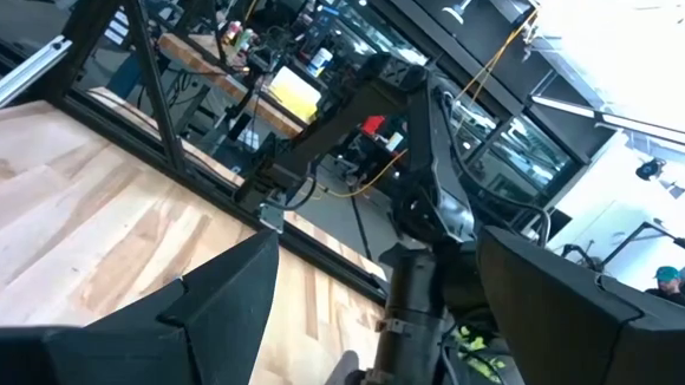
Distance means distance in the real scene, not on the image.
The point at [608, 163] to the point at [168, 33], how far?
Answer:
448.6 cm.
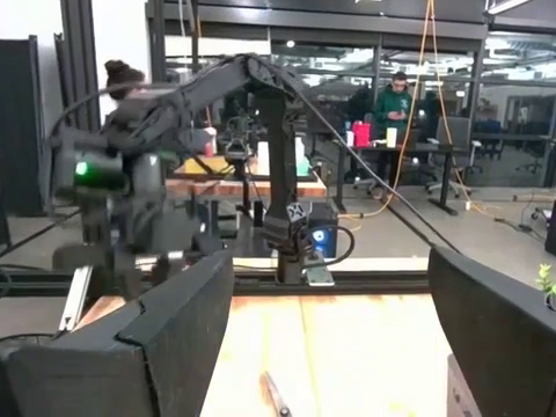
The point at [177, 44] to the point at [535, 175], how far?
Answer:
461.9 cm.
